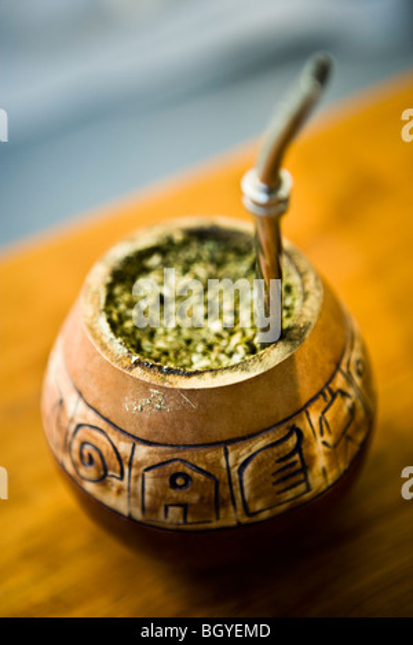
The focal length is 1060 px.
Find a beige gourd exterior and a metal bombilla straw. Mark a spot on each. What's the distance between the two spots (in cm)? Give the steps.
Beige gourd exterior: pixel (208, 413), depth ≈ 30.1 cm
Metal bombilla straw: pixel (274, 178), depth ≈ 28.1 cm
Gap across the image ≈ 6.7 cm
Depth gap = 30.1 - 28.1 = 2.0 cm
Straight-line distance = √(gap across the image² + depth gap²) = √(6.7² + 2.0²) = 7.0 cm
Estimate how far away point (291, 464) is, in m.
0.311
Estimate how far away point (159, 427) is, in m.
0.305
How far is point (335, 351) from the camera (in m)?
0.322
